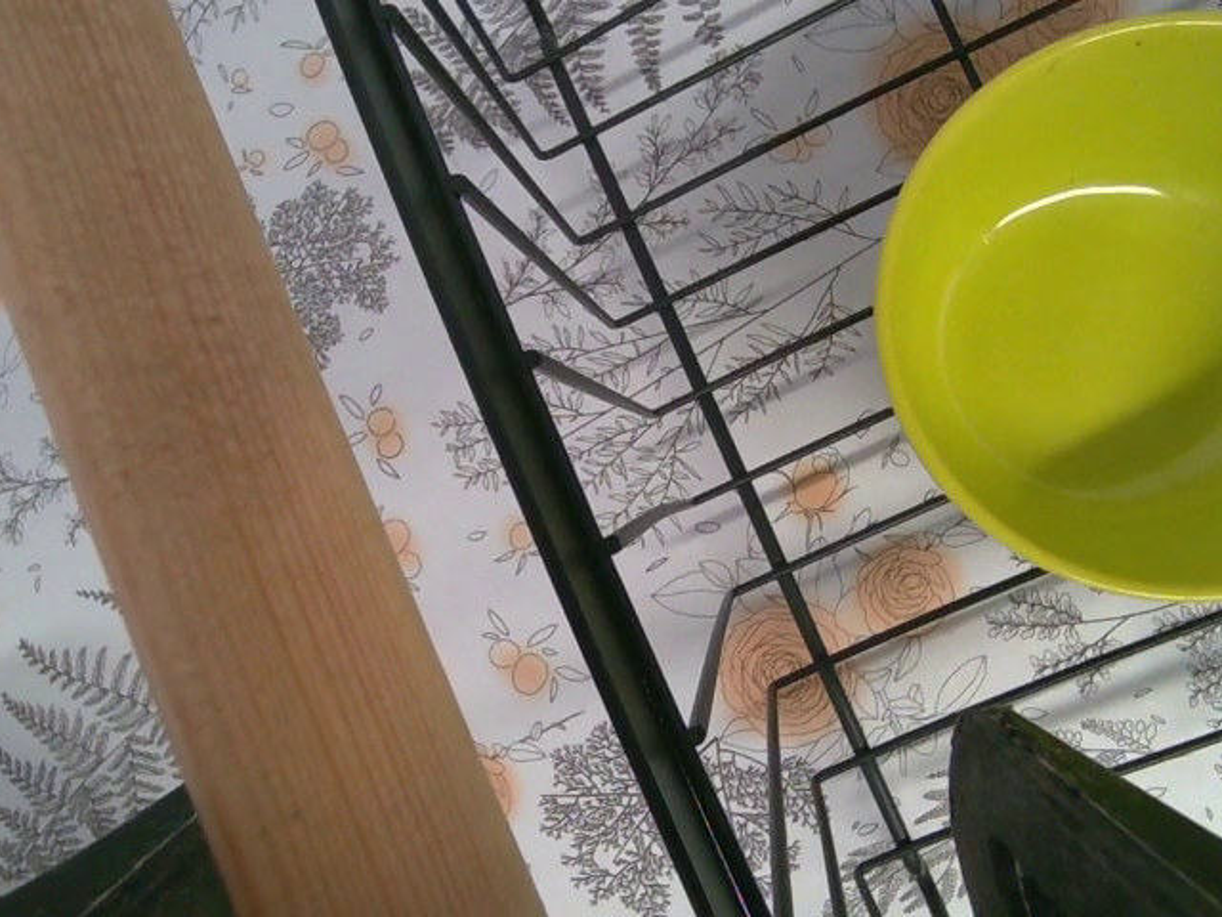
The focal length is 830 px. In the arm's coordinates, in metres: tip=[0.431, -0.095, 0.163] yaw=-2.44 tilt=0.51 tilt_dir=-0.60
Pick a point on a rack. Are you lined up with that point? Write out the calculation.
Rack: pixel (461, 85)
Going straight down, the gripper lands at: (721, 598)
Gap right in the image ≈ -0.080 m
Gap up in the image ≈ 0.163 m
Image right, in the arm's axes = (cos(yaw), sin(yaw)) = (cos(-2.44), sin(-2.44)) = (-0.764, -0.645)
Image up, in the arm's axes = (-sin(yaw), cos(yaw)) = (0.645, -0.764)
Move = gap right × image right + gap up × image up = -0.080 × (-0.764, -0.645) + 0.163 × (0.645, -0.764) = (0.166, -0.073) m
New position = tip + move = (0.431, -0.095) + (0.166, -0.073) = (0.597, -0.168) m
Length of the move = √(0.166² + (-0.073)²) = 0.181 m
Lined up (within 0.02 m)? 0.181 ≥ 0.02, so no
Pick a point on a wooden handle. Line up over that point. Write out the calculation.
Wooden handle: pixel (354, 822)
Going straight down, the gripper lands at: (721, 598)
Gap right in the image ≈ -0.015 m
Gap up in the image ≈ 0.007 m (measured in the arm's xy plane; from this camera angle, the point appears below the landing spot)
Image right, in the arm's axes = (cos(yaw), sin(yaw)) = (cos(-2.44), sin(-2.44)) = (-0.764, -0.645)
Image up, in the arm's axes = (-sin(yaw), cos(yaw)) = (0.645, -0.764)
Move = gap right × image right + gap up × image up = -0.015 × (-0.764, -0.645) + 0.007 × (0.645, -0.764) = (0.016, 0.004) m
New position = tip + move = (0.431, -0.095) + (0.016, 0.004) = (0.447, -0.091) m
Length of the move = √(0.016² + 0.004²) = 0.016 m
Lined up to begin with (within 0.02 m)? 0.016 < 0.02, so yes
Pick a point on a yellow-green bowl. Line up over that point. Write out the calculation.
Yellow-green bowl: pixel (1158, 310)
Going straight down, the gripper lands at: (721, 598)
Gap right in the image ≈ 0.107 m
Gap up in the image ≈ 0.073 m
Image right, in the arm's axes = (cos(yaw), sin(yaw)) = (cos(-2.44), sin(-2.44)) = (-0.764, -0.645)
Image up, in the arm's axes = (-sin(yaw), cos(yaw)) = (0.645, -0.764)
Move = gap right × image right + gap up × image up = 0.107 × (-0.764, -0.645) + 0.073 × (0.645, -0.764) = (-0.035, -0.125) m
New position = tip + move = (0.431, -0.095) + (-0.035, -0.125) = (0.396, -0.220) m
Length of the move = √((-0.035)² + (-0.125)²) = 0.130 m
Lined up to begin with (within 0.02 m)? 0.130 ≥ 0.02, so no
